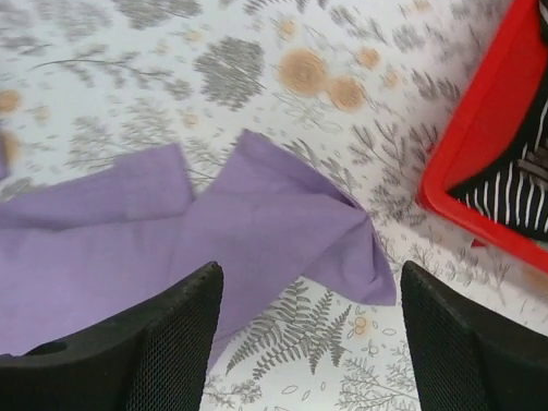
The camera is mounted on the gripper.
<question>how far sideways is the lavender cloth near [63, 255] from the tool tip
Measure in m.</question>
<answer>left: 0.180 metres</answer>
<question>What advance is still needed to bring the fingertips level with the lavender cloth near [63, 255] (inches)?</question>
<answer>about 3.7 inches</answer>
